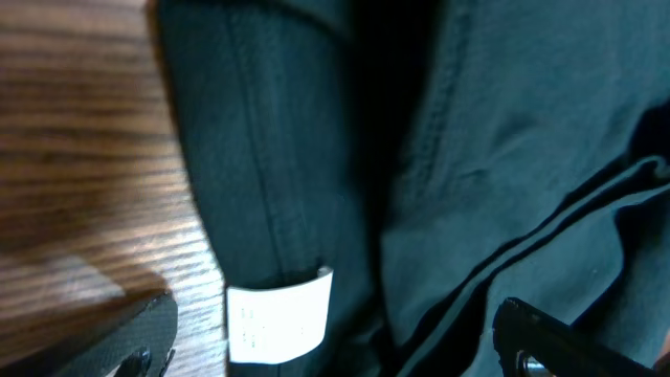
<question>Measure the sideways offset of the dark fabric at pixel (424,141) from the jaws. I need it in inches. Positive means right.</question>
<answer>1.0</answer>
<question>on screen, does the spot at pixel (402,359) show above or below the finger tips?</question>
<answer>below</answer>
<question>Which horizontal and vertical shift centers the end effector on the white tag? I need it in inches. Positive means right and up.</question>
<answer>(-0.7, -0.4)</answer>
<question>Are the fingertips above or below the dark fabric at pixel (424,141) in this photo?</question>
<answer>below</answer>
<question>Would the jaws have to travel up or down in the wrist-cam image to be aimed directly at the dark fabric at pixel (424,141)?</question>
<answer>up</answer>
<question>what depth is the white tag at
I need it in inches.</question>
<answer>4.2</answer>
